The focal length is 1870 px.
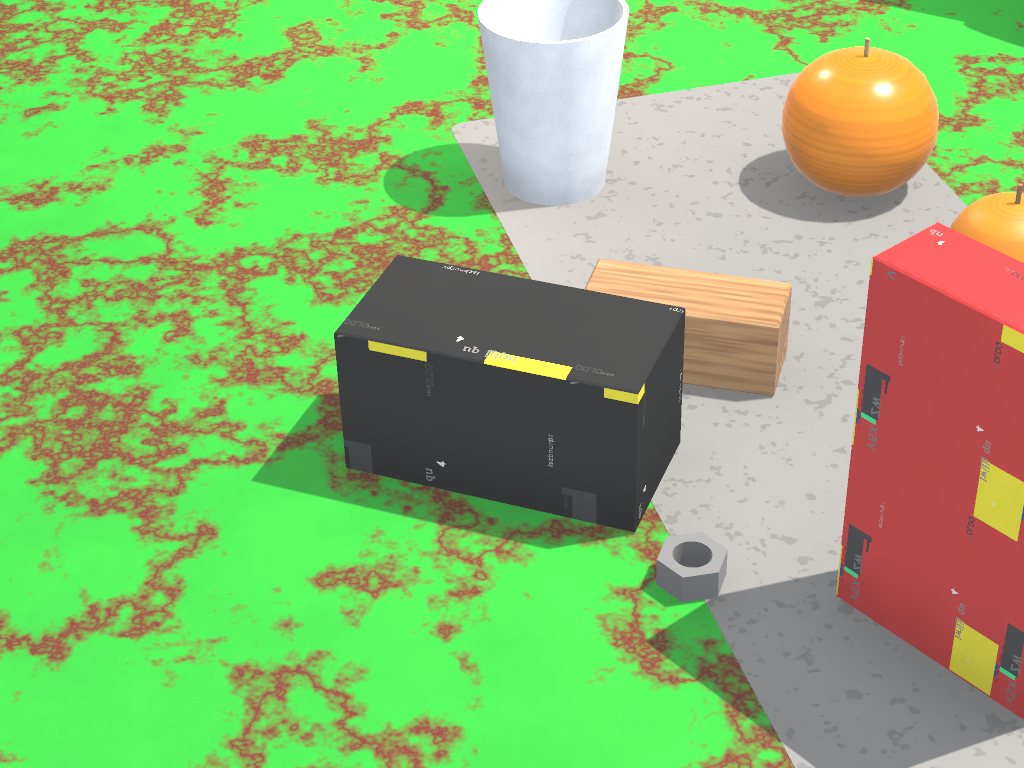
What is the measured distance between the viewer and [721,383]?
868 millimetres

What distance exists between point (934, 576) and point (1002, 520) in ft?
0.161

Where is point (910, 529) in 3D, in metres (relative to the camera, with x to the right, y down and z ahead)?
(0.149, 0.055, 0.702)

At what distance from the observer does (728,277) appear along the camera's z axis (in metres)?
0.876

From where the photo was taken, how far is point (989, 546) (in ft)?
2.206

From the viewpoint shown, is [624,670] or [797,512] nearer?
[624,670]

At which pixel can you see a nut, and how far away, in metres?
[687,557], 0.767 metres

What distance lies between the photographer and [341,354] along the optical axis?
79.1 centimetres

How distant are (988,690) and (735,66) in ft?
1.780

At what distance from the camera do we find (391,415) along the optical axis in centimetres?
80.0

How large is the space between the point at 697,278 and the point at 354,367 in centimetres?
18.0

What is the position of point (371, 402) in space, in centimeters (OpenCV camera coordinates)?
(-6.0, 0.8, 80.0)

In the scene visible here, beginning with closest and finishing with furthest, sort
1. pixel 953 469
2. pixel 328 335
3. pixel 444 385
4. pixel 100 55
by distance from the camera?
1. pixel 953 469
2. pixel 444 385
3. pixel 328 335
4. pixel 100 55

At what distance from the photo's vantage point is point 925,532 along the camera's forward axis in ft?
2.284

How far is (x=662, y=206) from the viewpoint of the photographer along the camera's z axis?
1.010m

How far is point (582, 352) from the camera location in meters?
0.770

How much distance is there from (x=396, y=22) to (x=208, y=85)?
0.140 metres

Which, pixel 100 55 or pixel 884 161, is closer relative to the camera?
pixel 884 161
